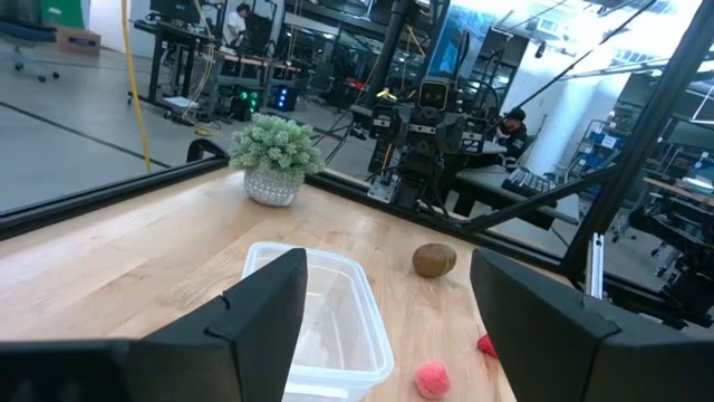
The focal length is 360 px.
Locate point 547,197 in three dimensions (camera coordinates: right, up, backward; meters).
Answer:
(0.371, 0.015, -0.711)

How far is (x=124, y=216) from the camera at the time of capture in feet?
1.45

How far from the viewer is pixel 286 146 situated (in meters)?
0.56

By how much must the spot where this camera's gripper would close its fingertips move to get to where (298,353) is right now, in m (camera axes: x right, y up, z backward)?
(-0.065, -0.114, -0.213)

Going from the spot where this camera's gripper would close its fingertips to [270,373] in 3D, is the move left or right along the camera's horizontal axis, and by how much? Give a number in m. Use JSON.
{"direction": "left", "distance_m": 0.029}

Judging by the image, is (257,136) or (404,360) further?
(257,136)

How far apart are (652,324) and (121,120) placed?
389.7cm

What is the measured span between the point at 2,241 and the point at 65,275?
0.258 feet

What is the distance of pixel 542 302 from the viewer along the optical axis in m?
0.07

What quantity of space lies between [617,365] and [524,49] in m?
4.28

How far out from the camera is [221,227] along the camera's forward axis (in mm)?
489

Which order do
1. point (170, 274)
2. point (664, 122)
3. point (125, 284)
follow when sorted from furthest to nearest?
point (664, 122), point (170, 274), point (125, 284)

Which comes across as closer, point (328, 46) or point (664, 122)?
point (664, 122)

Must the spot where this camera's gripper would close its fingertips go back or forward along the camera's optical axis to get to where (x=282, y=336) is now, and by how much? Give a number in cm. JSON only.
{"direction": "back", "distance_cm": 2.8}

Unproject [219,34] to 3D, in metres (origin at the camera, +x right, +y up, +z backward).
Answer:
(-1.405, 1.703, -3.580)

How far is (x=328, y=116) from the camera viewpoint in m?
3.99

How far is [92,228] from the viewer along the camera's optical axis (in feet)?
1.31

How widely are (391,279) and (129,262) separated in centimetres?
31.0

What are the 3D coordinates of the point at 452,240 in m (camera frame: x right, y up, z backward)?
(0.184, -0.071, -0.719)

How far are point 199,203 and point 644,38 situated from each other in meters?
4.00

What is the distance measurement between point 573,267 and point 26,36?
5154 mm

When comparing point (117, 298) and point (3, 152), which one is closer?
point (117, 298)

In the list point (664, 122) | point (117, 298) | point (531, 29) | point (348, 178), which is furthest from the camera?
point (531, 29)

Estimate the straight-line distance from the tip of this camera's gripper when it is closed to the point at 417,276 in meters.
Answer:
0.43

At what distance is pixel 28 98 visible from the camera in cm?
300.2

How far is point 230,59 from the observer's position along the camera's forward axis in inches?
148.06

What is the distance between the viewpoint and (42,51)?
400.1 centimetres
